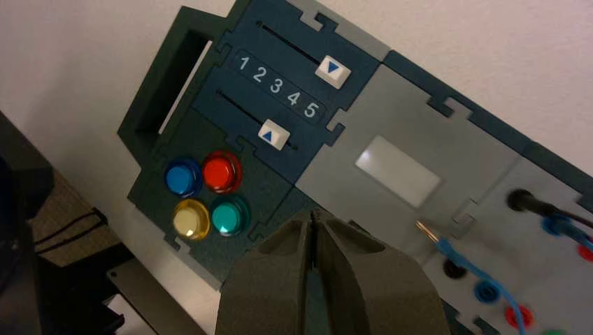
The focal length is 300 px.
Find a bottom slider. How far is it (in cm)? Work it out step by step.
Position in the image: (275, 135)
Edge pixels: (261, 126), (285, 142)
Apparent span = sqrt((285 - 261)^2 + (142 - 126)^2) = 29 px
True span: about 2.0 cm
Distance from the camera = focal length * true span / apparent span = 300 * 2.0 / 29 = 20.7 cm
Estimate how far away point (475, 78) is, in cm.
25.1
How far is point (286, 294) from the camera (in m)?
0.070
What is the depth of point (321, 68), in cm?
18.3
